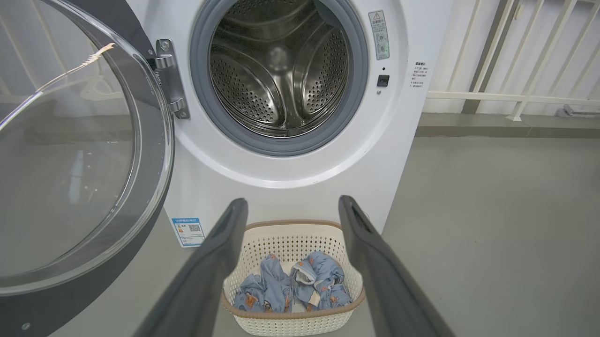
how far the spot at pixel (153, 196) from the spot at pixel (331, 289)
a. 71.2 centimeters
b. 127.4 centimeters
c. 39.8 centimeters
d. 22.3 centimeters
c
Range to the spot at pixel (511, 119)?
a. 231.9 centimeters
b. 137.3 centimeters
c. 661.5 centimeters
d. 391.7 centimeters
b
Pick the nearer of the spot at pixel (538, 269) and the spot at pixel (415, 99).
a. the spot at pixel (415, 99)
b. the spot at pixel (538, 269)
a
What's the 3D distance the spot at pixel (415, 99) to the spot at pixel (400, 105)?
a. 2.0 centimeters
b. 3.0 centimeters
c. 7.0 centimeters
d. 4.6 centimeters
b
